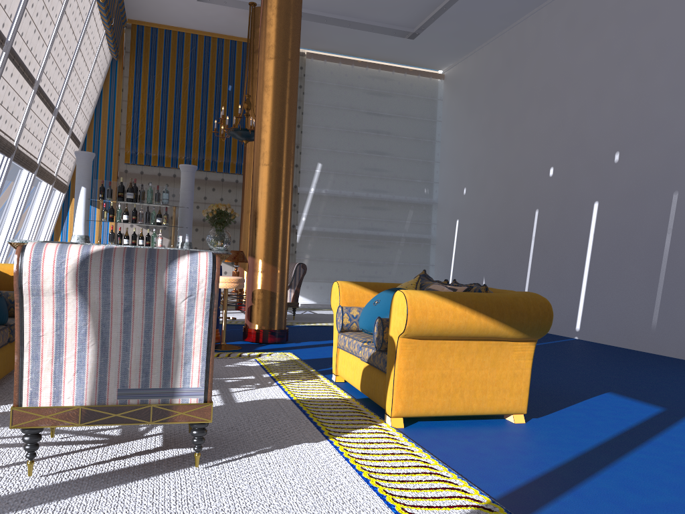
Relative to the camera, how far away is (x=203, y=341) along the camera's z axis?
2.57 metres

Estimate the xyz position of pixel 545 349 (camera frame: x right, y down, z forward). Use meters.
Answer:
(2.52, 1.13, 7.86)

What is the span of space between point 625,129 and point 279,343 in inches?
229

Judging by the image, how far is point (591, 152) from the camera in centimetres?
929

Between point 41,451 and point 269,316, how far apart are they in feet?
13.8

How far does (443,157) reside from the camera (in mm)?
14278

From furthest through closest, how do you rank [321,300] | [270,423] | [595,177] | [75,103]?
1. [321,300]
2. [75,103]
3. [595,177]
4. [270,423]

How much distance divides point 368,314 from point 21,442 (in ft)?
7.45

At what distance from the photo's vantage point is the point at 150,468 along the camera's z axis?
265 centimetres

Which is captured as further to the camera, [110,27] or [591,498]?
[110,27]

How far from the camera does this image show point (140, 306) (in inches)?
96.8

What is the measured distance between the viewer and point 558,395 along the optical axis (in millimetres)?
4777

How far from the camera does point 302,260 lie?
528 inches

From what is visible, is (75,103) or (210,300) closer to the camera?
(210,300)

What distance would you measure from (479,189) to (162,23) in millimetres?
7501

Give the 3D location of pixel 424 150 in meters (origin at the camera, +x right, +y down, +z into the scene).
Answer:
(1.67, -2.73, 14.31)

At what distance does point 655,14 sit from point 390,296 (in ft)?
21.6

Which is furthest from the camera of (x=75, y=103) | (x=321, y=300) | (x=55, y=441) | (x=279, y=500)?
(x=321, y=300)

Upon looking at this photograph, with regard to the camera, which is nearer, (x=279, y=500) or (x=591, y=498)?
(x=279, y=500)

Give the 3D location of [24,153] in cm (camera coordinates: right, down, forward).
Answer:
(-460, -152, 824)

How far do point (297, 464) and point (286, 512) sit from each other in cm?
54

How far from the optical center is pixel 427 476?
107 inches

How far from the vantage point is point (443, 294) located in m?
3.55
